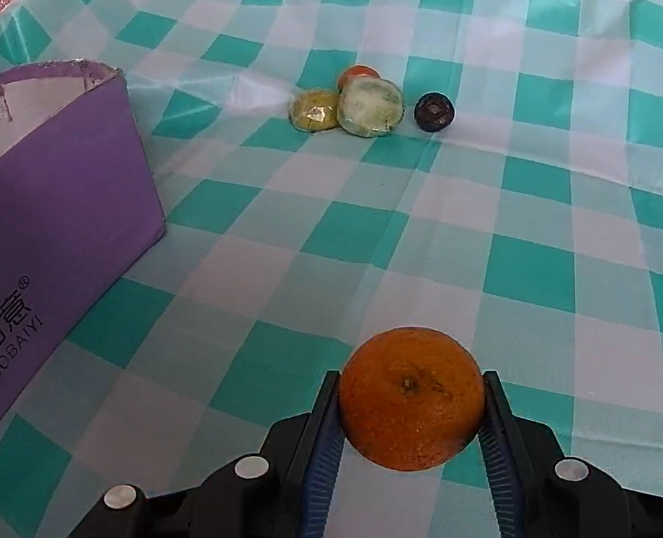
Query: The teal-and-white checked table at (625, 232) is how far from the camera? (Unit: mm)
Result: Estimated at 273 millimeters.
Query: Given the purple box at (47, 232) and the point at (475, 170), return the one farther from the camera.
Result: the point at (475, 170)
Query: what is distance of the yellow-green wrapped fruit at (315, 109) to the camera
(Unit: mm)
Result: 385 millimeters, roughly.
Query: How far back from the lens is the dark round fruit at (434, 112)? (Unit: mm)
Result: About 375 millimeters from the camera.
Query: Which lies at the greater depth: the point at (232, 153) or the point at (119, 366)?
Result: I think the point at (232, 153).
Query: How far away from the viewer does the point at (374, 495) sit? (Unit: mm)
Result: Approximately 166 millimeters.
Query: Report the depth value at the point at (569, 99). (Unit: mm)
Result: Maybe 360 millimeters.
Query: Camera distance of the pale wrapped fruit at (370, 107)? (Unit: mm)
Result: Roughly 363 millimeters from the viewpoint.
